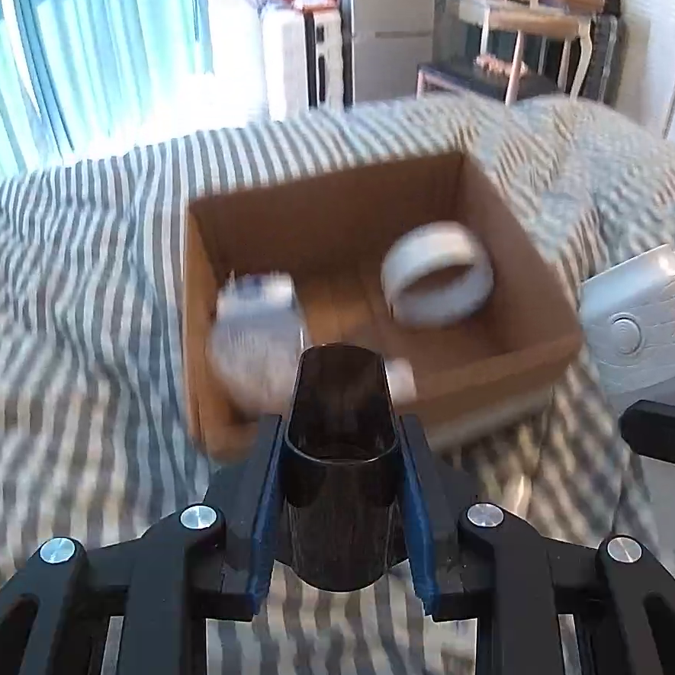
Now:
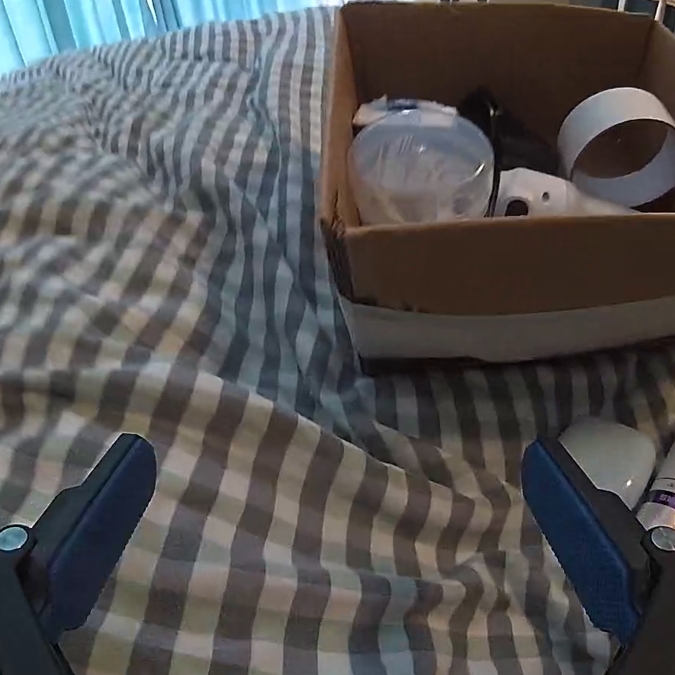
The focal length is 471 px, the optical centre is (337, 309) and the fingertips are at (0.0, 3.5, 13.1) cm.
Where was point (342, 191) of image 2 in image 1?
[202, 382]
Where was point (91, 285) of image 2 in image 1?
[46, 472]
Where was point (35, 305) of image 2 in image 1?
[16, 498]
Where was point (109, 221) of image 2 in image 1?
[44, 415]
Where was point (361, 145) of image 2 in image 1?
[215, 335]
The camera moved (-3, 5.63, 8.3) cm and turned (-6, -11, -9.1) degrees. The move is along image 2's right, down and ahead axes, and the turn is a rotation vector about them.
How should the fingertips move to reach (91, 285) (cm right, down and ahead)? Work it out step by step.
Match in image 1: (46, 472)
Lens distortion: too large to triangulate
Depth by eye ~ 18.5 cm
Right of the camera ~ -10.7 cm
Down from the camera ~ -1.0 cm
Offset = (right, down, depth) - fingertips = (-10.7, -1.0, 18.5) - (0.0, 3.5, 13.1) = (-10.7, -4.5, 5.4) cm
Between the fingers? no
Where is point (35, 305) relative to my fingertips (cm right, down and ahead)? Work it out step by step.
Match in image 1: (16, 498)
Lens distortion: too large to triangulate
Depth by eye ~ 15.6 cm
Right of the camera ~ -11.7 cm
Down from the camera ~ -0.2 cm
Offset = (right, down, depth) - fingertips = (-11.7, -0.2, 15.6) - (0.0, 3.5, 13.1) = (-11.7, -3.7, 2.5) cm
Between the fingers? no
